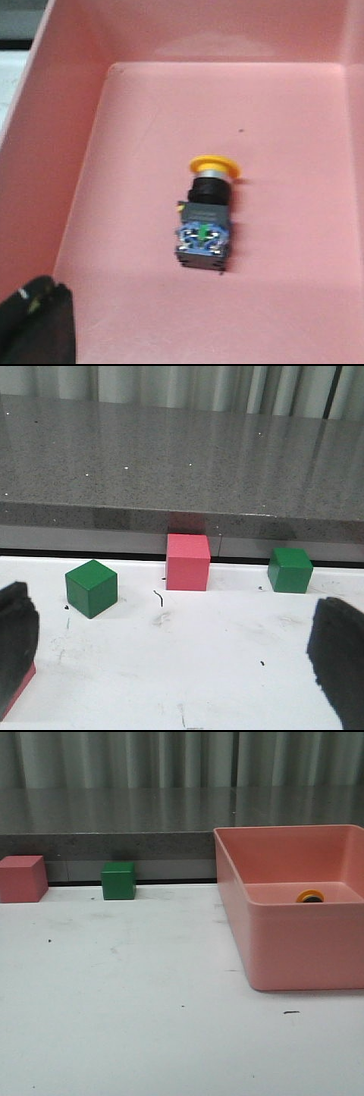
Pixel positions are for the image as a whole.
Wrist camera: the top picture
[request] Left or right of the claw is the pink bin at (357, 246)?
[reply] right
[request] how much distance between gripper fingers and the button at (208, 216)
(in m) Number only.
[reply] 0.223
[request] Quick check: fingertips to the pink bin at (357, 246), along the approach axis, how far, in m? Number only.
[reply] 0.215
